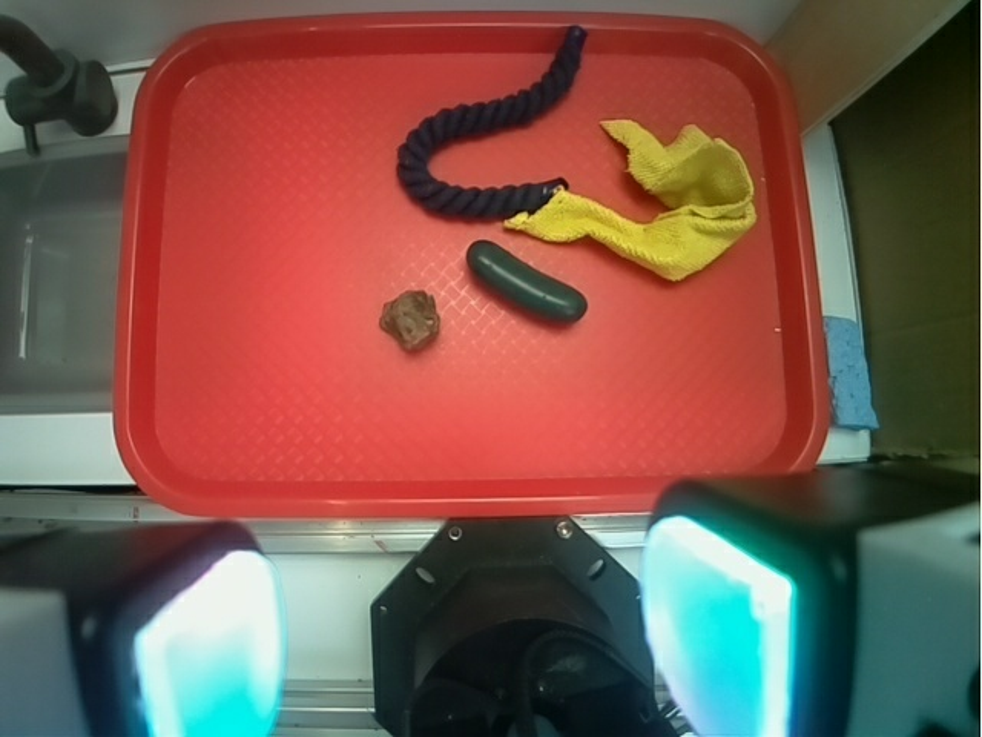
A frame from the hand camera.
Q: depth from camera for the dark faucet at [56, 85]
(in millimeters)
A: Measured from the camera, the dark faucet at [56, 85] is 275 mm away.
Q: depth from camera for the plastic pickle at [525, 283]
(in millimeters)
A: Measured from the camera, the plastic pickle at [525, 283] is 274 mm away.
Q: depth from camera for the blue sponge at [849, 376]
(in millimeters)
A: Measured from the camera, the blue sponge at [849, 376] is 294 mm away.
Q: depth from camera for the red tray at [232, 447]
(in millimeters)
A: Measured from the camera, the red tray at [232, 447] is 287 mm away.
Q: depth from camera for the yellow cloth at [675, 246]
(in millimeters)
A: Measured from the camera, the yellow cloth at [675, 246] is 267 mm away.
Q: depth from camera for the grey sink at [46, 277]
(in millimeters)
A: Measured from the camera, the grey sink at [46, 277] is 312 mm away.
